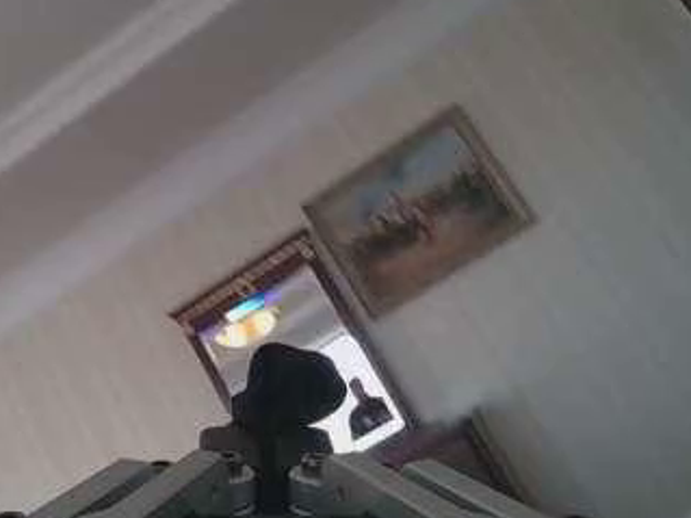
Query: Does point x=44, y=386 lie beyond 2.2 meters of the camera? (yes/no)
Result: yes
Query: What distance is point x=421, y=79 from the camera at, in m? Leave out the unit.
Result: 3.73
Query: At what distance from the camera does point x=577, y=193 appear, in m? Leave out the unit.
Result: 3.56
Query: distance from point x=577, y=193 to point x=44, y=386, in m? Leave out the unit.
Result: 2.53
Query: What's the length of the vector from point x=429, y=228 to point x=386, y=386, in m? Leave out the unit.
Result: 0.69
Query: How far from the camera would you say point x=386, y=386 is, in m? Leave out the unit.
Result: 3.59
